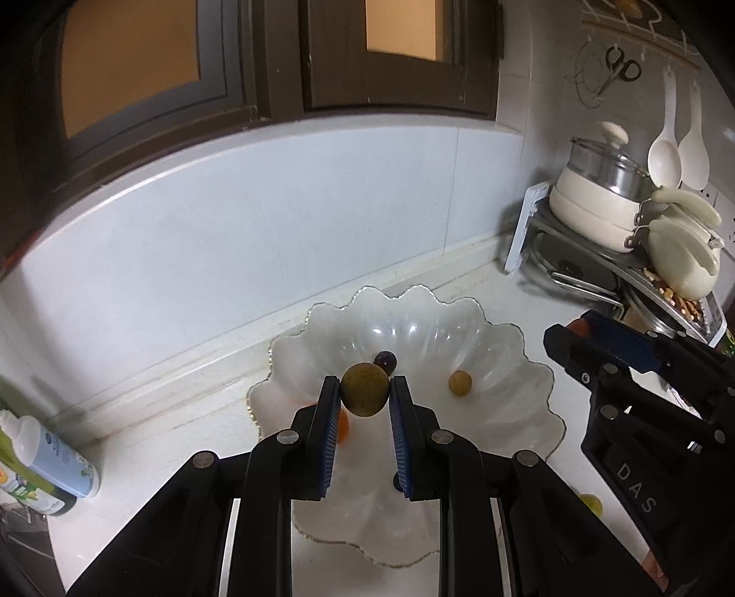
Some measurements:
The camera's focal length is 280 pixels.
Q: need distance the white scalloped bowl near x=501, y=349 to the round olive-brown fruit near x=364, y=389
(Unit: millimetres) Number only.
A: 230
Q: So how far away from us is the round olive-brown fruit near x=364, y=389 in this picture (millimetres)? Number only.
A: 109
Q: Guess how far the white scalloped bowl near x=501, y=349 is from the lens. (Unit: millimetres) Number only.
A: 282
